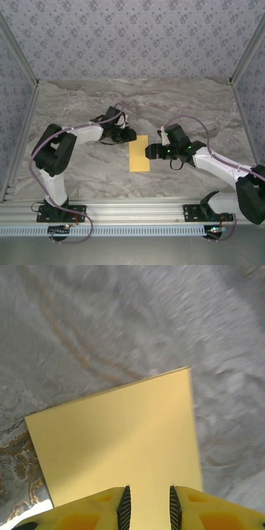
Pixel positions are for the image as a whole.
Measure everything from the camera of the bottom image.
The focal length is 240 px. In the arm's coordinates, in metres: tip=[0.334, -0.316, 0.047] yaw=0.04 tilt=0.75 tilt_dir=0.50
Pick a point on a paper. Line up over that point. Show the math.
Paper: at (120, 447)
Spot straight below the gripper: (107, 472)
Error right in the image ~ 0.009 m
Error up in the image ~ 0.013 m
Image right, in the arm's axes = (cos(yaw), sin(yaw)) = (cos(0.04), sin(0.04)) = (0.999, 0.040)
Image up, in the arm's axes = (-sin(yaw), cos(yaw)) = (-0.040, 0.999)
Move = error right * image right + error up * image up = 0.009 * (0.999, 0.040) + 0.013 * (-0.040, 0.999) = (0.008, 0.013) m
Goal = tip + move = (0.334, -0.316) + (0.008, 0.013) = (0.342, -0.303) m
Distance to move = sqrt(0.008**2 + 0.013**2) = 0.015 m
Lined up to begin with (within 0.02 m)? 0.015 < 0.02, so yes
